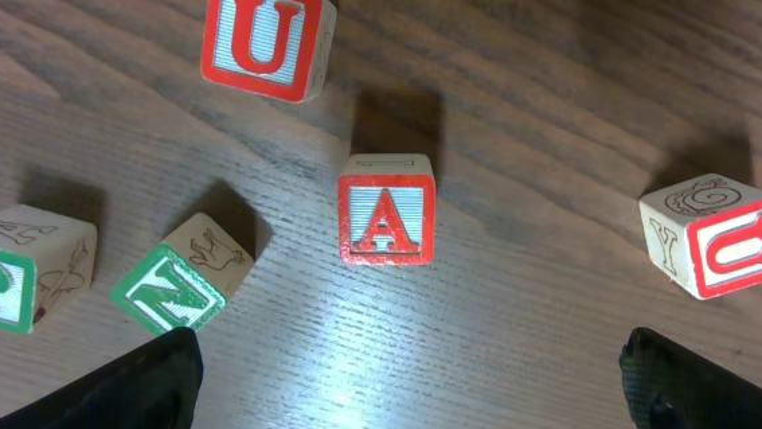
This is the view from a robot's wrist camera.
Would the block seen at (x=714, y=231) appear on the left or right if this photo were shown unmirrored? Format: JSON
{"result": "right"}

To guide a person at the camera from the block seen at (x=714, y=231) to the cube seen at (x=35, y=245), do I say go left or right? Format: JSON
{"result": "left"}

